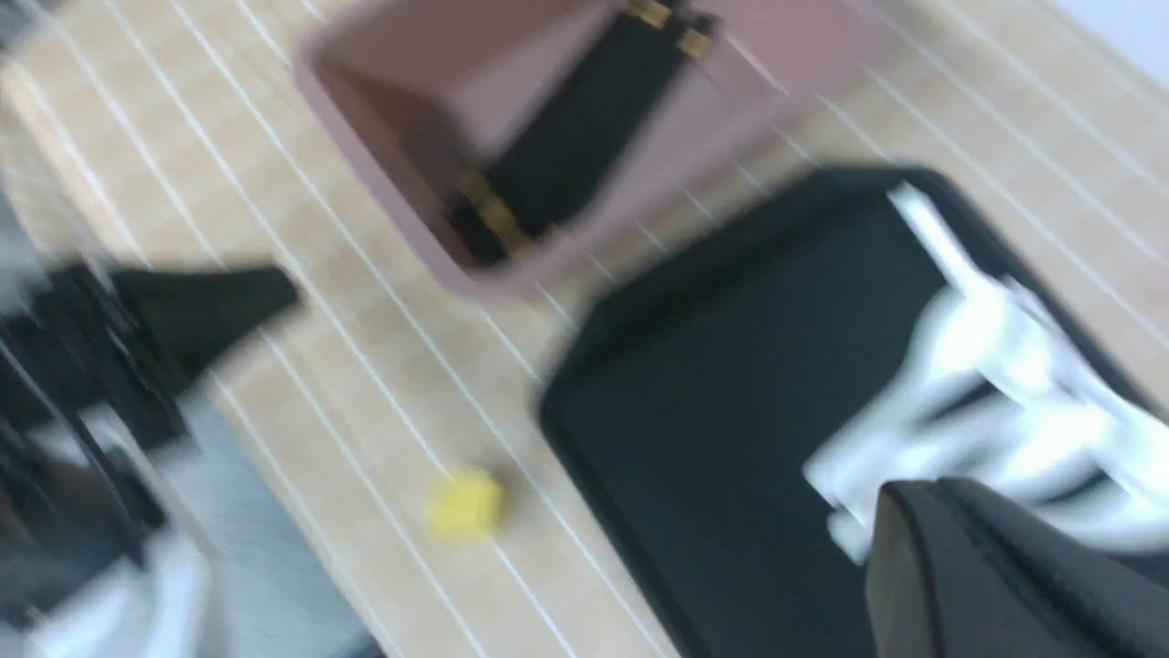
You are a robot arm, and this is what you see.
Between the tray located at (x=731, y=400) and the small yellow block located at (x=465, y=504), how far is it? Answer in a sentence. Taking depth into account, the small yellow block and the tray are 0.17 meters apart.
At what distance from the camera does the tray appear? Answer in a sentence. Along the camera's viewing axis, the tray is 0.50 meters out.
Tell me how far into the scene the small yellow block sits, measured from the camera. Answer in a sentence. The estimated depth of the small yellow block from the camera is 0.46 meters.
is the small yellow block thinner than 0.081 meters across
Write 1 for yes and 0 for no. 1
